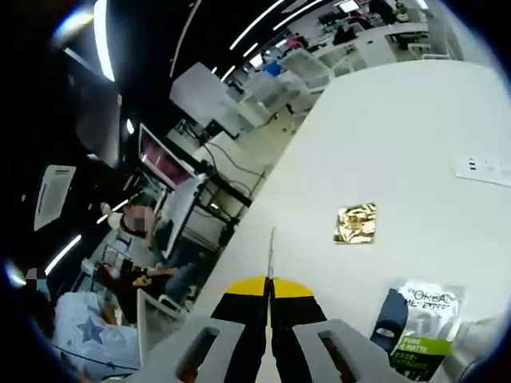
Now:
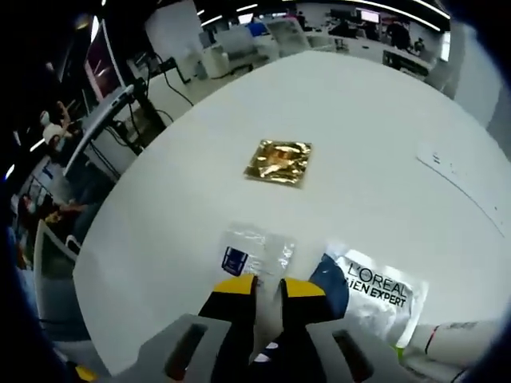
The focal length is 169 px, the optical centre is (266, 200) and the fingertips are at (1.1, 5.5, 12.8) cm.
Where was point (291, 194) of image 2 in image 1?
[369, 249]
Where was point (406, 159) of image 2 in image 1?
[447, 181]
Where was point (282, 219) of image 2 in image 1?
[364, 270]
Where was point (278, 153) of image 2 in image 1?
[353, 218]
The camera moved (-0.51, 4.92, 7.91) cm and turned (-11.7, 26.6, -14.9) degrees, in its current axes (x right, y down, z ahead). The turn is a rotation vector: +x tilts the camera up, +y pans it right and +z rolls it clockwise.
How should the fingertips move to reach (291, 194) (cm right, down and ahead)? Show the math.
In image 1: (369, 249)
Lens distortion: too large to triangulate
Depth ≈ 16.3 cm
Right of the camera = (x - centre x) * depth / focal length = (291 - 266) * 16.3 / 169 = 2.4 cm
Down from the camera = (y - centre y) * depth / focal length = (194 - 200) * 16.3 / 169 = -0.6 cm
From the fingertips = (right, down, depth) - fingertips = (2.4, -0.6, 16.3) - (1.1, 5.5, 12.8) = (1.3, -6.1, 3.5) cm
If I closed now, would that point be between the fingertips? no
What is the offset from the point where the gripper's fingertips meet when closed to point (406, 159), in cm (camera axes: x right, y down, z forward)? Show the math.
In image 1: (447, 181)
Lens distortion: too large to triangulate
Depth ≈ 15.9 cm
Right of the camera ≈ 18.2 cm
Down from the camera ≈ -5.3 cm
From the fingertips = (right, down, depth) - fingertips = (18.2, -5.3, 15.9) - (1.1, 5.5, 12.8) = (17.1, -10.8, 3.1) cm
If I closed now, would that point be between the fingertips? no
